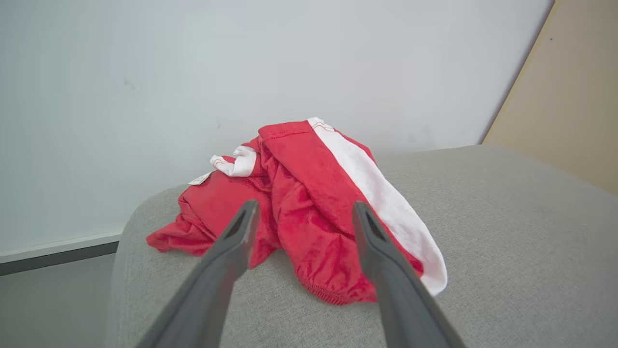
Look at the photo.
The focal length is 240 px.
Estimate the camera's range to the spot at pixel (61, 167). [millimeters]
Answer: Maybe 469 millimeters.
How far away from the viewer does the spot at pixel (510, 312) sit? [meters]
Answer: 0.219 meters or so.
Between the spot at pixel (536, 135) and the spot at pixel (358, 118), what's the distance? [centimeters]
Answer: Roughly 61.6 centimeters.
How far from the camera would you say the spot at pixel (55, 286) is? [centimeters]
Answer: The camera is 52.9 centimeters from the spot at pixel (55, 286).
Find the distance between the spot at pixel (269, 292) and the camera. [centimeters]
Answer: Roughly 22.3 centimeters.
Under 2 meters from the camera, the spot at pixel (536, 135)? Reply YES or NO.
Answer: YES
